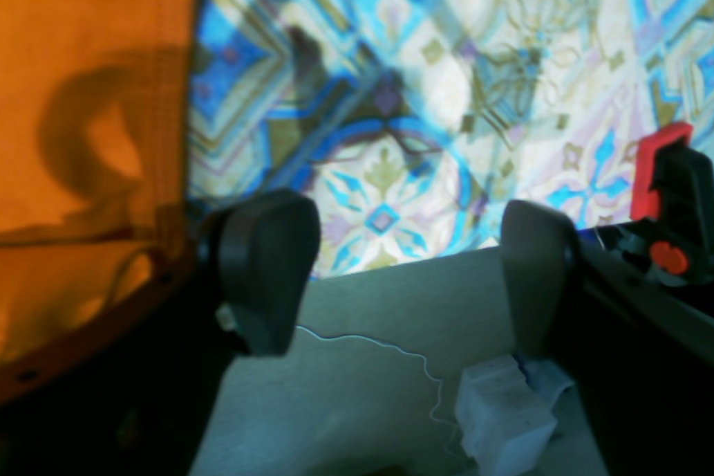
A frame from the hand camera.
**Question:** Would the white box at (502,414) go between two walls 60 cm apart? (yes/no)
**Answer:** yes

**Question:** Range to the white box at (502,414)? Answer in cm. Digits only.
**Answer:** 157.7

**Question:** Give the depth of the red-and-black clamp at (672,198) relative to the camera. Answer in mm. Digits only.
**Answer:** 210

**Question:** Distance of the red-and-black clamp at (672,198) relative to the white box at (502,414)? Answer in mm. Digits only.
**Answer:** 1574

